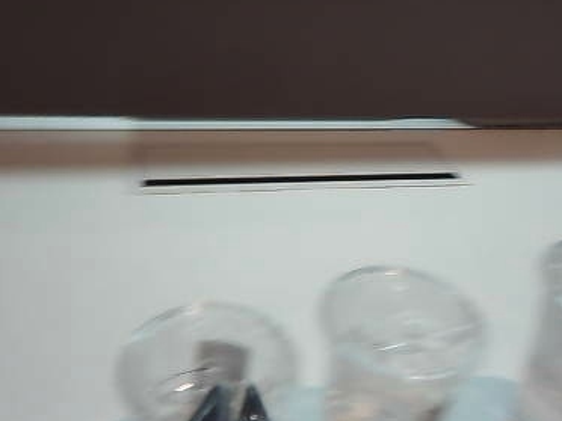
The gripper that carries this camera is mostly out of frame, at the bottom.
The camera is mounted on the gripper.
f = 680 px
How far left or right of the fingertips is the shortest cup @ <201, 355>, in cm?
Left 4.7 centimetres.
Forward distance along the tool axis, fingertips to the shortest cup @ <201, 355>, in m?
0.204 metres.
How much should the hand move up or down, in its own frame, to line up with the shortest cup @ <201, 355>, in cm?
Down 20.4 centimetres.
